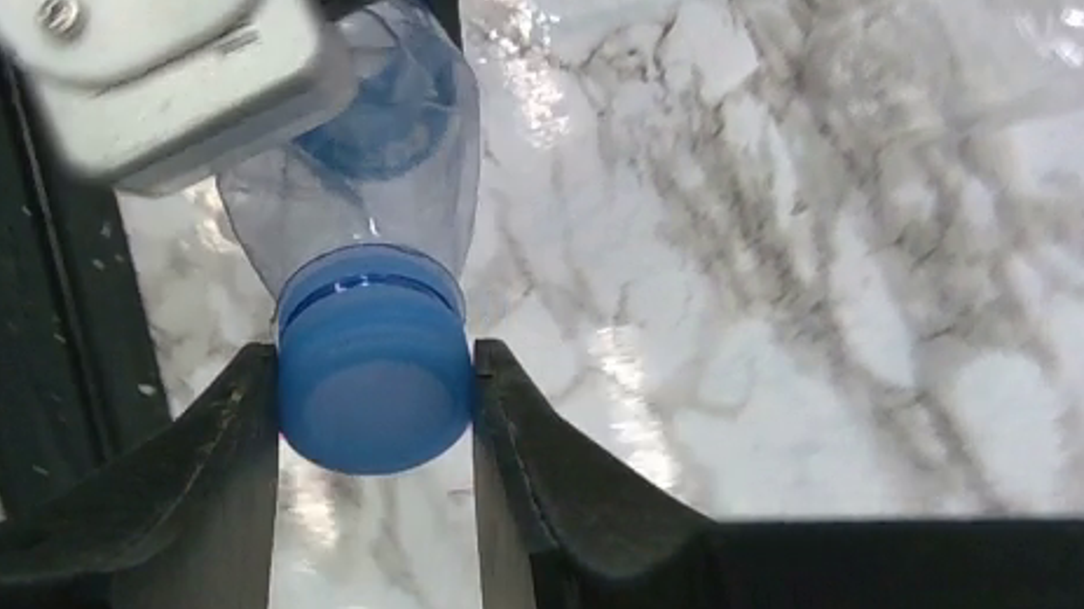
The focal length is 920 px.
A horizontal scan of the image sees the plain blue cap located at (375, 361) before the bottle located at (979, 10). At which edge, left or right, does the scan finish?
right
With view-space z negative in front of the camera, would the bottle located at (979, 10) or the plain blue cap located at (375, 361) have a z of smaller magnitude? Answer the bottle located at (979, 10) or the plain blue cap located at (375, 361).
the plain blue cap
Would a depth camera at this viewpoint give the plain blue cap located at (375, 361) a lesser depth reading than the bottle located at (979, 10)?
yes
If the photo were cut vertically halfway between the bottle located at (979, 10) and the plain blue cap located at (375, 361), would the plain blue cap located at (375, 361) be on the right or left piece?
left
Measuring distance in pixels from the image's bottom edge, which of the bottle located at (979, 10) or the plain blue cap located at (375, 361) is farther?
the bottle
